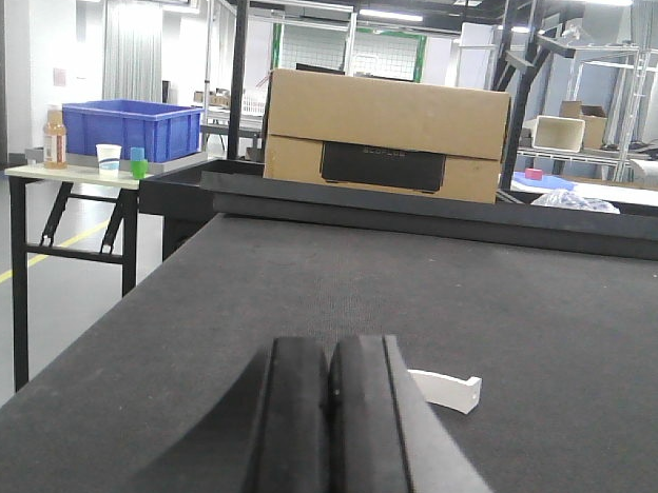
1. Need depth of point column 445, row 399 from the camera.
about 43.1 centimetres
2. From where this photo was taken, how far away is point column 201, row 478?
about 7.2 centimetres
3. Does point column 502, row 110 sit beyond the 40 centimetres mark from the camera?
yep
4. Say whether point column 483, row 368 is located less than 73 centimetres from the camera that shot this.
yep
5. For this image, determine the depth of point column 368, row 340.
about 10.9 centimetres
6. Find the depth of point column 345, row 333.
about 54.7 centimetres
